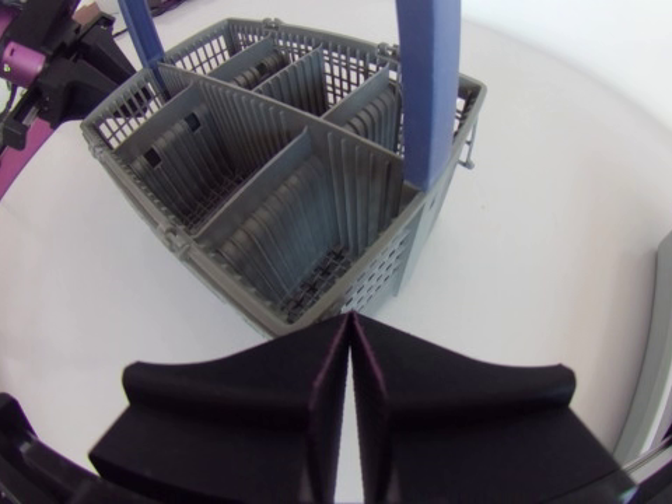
is the spot at x=230, y=177 further away than 60 centimeters from cam
Yes or no?

no

Please report the distance between the lens and the spot at x=576, y=328. In centimetres, please.

about 18.4 centimeters

Depth estimate for the spot at x=472, y=346, please. In centimetres, please.

about 19.0 centimeters

Does the spot at x=163, y=87 lie farther from the camera than the spot at x=119, y=249? Yes or no?

no

which is deeper the spot at x=440, y=436 or the spot at x=312, y=189

the spot at x=312, y=189

how far is the spot at x=230, y=177 from the spot at x=440, y=436 in real life
In centimetres, please.

about 23.8 centimeters

